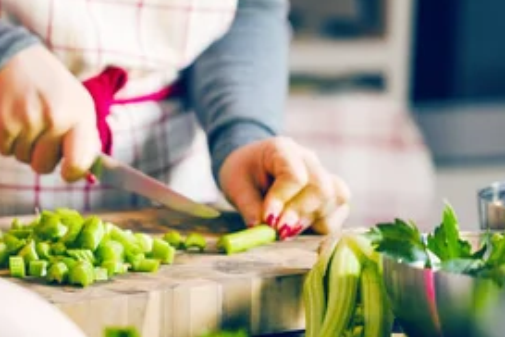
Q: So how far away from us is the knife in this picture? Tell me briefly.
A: The scene depth at the knife is 1.96 metres.
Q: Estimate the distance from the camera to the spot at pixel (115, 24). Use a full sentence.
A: The image puts the spot at pixel (115, 24) at a depth of 2.12 metres.
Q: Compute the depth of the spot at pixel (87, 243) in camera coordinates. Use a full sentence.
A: The distance between the lens and the spot at pixel (87, 243) is 1.77 metres.
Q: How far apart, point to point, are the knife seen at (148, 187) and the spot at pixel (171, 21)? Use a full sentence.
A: distance from the knife seen at (148, 187) to the spot at pixel (171, 21) is roughly 0.24 metres
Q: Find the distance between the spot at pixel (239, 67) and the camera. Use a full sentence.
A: Along the camera's viewing axis, the spot at pixel (239, 67) is 2.15 metres out.
